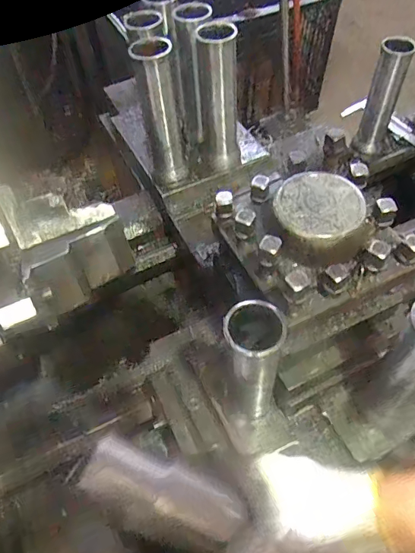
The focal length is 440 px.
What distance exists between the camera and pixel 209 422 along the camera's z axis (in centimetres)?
50.8

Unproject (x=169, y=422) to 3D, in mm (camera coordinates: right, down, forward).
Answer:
(-44, 169, 509)

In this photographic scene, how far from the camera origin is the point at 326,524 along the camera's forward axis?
0.953 ft

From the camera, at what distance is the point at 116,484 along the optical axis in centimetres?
32.2

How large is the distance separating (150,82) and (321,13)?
4.796ft

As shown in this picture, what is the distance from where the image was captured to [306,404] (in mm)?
501

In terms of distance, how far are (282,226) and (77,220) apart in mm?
224

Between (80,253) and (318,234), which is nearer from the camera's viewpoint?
(318,234)

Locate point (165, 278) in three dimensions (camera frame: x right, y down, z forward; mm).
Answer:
(-69, 3, 724)

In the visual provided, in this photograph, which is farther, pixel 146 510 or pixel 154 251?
pixel 154 251

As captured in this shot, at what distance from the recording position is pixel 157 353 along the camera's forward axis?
1.937ft

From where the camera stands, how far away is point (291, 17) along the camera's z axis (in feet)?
2.48

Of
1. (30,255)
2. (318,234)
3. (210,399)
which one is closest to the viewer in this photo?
(318,234)

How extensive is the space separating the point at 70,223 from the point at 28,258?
5.7cm

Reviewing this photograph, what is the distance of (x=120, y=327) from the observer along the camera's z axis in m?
0.73

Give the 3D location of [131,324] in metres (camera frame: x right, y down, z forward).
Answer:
(-0.129, 0.081, 0.740)

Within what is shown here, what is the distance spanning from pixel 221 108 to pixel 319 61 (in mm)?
1410

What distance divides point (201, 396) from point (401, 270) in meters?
0.27

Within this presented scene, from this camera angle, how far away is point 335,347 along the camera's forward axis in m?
0.47

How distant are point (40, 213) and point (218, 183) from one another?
28.6cm

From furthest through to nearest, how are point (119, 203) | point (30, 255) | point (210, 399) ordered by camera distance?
point (119, 203) > point (210, 399) > point (30, 255)

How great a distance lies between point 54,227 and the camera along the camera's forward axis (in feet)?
1.52

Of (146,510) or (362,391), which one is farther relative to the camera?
(362,391)
